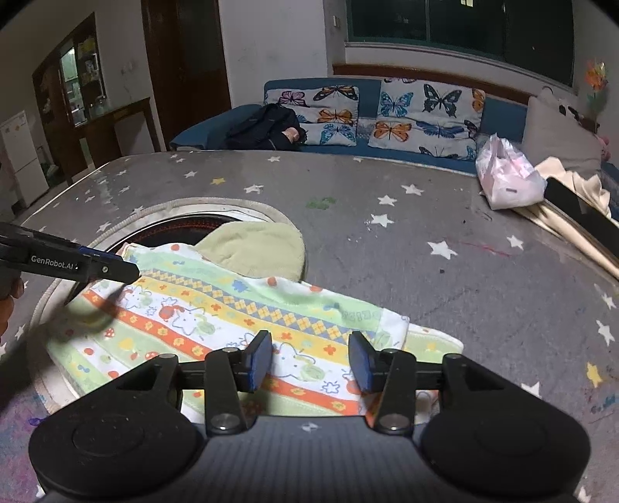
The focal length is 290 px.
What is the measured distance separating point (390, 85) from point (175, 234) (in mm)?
1559

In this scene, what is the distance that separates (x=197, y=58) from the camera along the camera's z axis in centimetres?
183.7

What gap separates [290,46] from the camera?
1507mm

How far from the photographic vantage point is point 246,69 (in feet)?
5.52

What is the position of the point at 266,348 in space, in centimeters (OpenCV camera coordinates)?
(-1.8, 3.5, 12.2)

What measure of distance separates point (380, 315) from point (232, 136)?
1.41 meters

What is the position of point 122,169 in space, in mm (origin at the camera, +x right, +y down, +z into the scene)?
(-453, -240, 563)

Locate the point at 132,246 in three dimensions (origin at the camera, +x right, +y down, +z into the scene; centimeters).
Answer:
(-18.8, -2.3, 26.5)

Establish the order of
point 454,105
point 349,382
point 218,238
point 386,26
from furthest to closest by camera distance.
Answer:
point 386,26
point 454,105
point 218,238
point 349,382

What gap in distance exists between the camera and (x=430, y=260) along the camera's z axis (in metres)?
0.24

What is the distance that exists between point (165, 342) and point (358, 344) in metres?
0.13

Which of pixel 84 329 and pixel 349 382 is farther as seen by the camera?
pixel 84 329

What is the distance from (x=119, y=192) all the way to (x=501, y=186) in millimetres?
607

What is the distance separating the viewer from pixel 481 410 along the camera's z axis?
2.08 inches

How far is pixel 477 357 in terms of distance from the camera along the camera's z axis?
0.17 metres

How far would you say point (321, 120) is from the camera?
151.1 centimetres

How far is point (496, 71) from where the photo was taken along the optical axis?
1466 mm

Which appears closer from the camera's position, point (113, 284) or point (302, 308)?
point (302, 308)

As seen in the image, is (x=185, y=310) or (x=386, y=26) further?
(x=386, y=26)

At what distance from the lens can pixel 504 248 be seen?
248mm

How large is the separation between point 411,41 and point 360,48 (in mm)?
443

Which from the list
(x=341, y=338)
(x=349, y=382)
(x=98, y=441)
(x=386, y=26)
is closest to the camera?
(x=98, y=441)

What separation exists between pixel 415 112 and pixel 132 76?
8.284 ft
